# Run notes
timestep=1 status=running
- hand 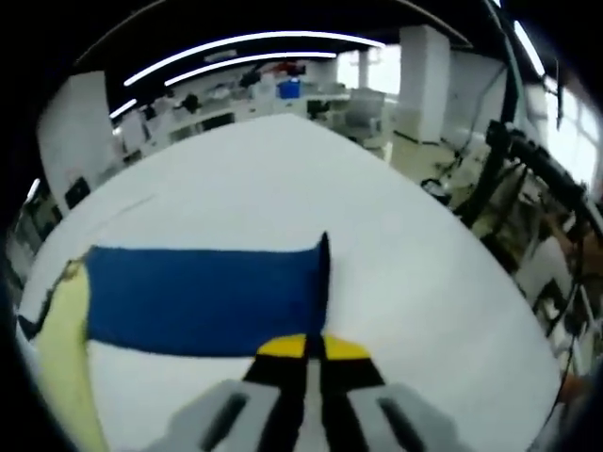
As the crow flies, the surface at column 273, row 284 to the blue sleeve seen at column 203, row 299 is 67 millimetres.
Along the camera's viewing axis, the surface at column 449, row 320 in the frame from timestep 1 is 127 millimetres out.
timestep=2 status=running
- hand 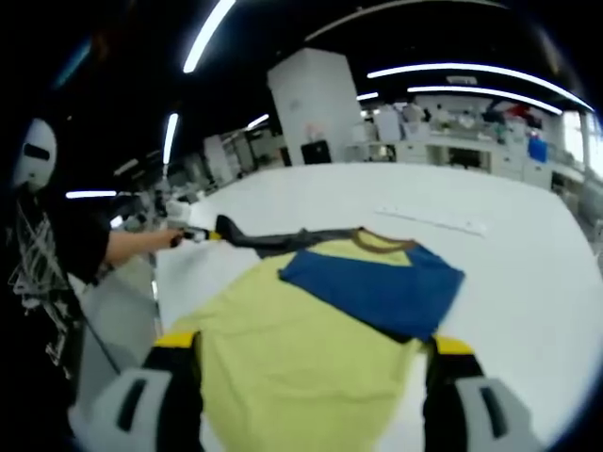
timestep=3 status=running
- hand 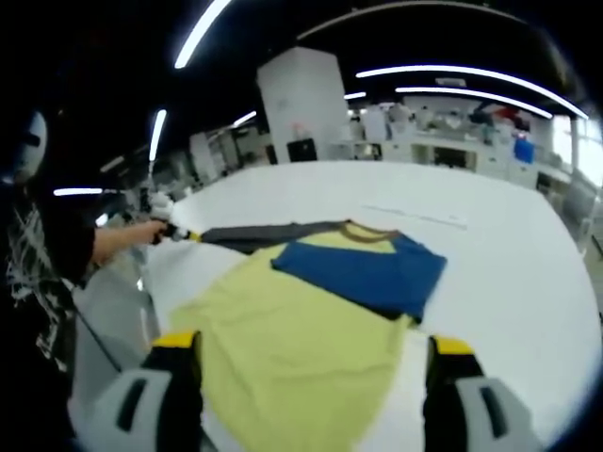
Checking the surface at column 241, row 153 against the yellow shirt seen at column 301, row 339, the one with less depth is the yellow shirt seen at column 301, row 339.
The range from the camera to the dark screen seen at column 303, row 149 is 2563 millimetres.
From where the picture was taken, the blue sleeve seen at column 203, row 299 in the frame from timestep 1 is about 153 millimetres away.
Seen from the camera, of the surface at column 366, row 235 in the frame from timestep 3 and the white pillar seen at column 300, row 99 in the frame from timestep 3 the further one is the white pillar seen at column 300, row 99 in the frame from timestep 3.
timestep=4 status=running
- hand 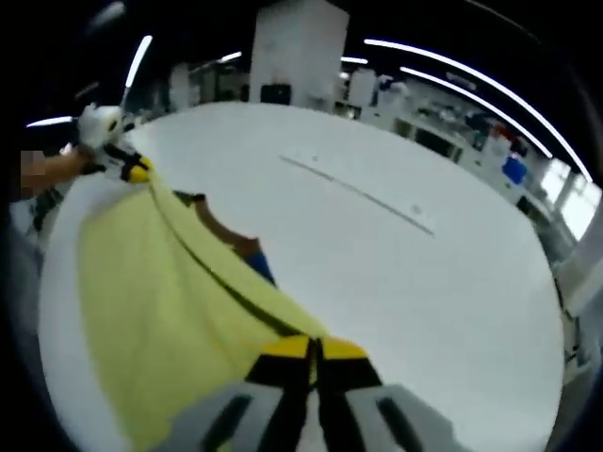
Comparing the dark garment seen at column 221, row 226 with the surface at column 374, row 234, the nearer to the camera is the dark garment seen at column 221, row 226.
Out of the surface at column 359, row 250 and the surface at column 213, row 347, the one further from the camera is the surface at column 359, row 250.
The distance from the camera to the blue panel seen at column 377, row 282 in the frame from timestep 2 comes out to 290 millimetres.
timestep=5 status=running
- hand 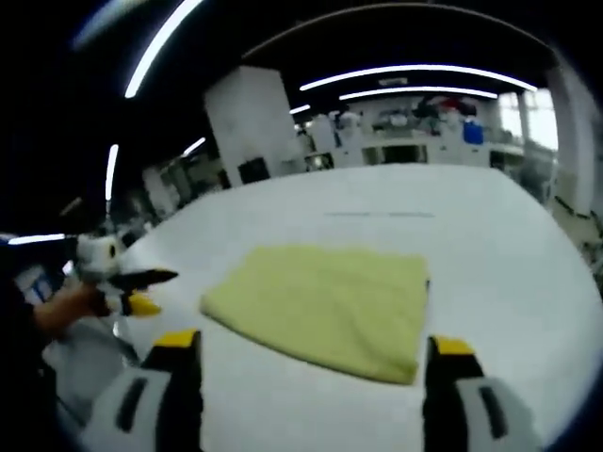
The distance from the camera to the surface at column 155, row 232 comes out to 1114 millimetres.
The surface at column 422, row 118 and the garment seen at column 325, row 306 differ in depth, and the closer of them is the garment seen at column 325, row 306.
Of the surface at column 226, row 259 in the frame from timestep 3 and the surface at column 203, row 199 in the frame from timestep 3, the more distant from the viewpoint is the surface at column 203, row 199 in the frame from timestep 3.
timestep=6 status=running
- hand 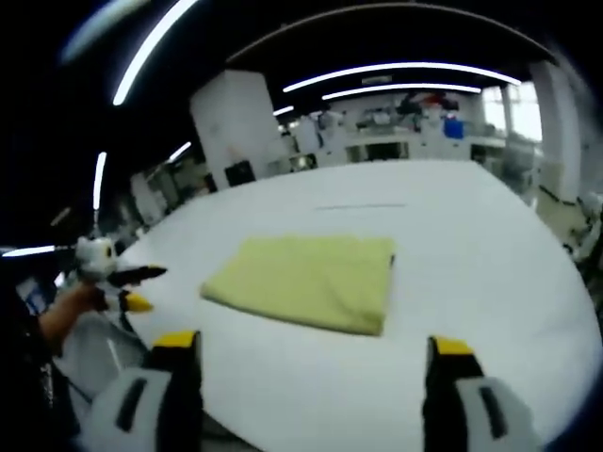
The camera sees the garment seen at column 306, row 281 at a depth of 339 millimetres.
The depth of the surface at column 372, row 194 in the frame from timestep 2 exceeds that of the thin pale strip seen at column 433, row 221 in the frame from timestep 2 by 226 millimetres.
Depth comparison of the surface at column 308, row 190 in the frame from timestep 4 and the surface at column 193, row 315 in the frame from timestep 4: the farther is the surface at column 308, row 190 in the frame from timestep 4.
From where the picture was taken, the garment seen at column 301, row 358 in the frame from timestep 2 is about 216 millimetres away.
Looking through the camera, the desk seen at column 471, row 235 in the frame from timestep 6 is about 311 millimetres away.
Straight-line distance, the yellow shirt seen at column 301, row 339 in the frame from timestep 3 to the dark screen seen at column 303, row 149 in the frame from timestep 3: 2746 millimetres.
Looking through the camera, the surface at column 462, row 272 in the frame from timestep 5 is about 247 millimetres away.
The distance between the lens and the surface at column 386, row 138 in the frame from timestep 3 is 2117 millimetres.
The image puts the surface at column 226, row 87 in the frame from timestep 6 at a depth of 2129 millimetres.
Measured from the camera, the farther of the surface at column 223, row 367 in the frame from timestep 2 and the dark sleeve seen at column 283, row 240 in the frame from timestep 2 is the dark sleeve seen at column 283, row 240 in the frame from timestep 2.
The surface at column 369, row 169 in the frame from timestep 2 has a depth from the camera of 947 millimetres.
